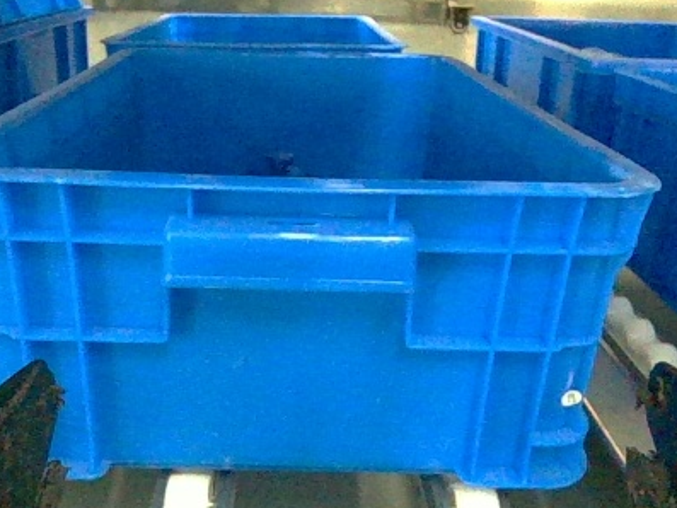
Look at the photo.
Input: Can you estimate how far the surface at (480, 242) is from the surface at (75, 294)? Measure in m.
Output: ~0.173 meters
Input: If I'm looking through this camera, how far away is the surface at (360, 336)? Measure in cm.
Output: ~31.5 centimeters
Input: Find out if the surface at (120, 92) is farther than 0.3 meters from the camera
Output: Yes
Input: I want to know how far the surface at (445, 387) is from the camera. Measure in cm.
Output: ~33.0 centimeters
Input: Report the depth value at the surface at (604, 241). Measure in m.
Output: ~0.301 meters
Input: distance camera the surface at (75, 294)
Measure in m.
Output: ~0.290 meters
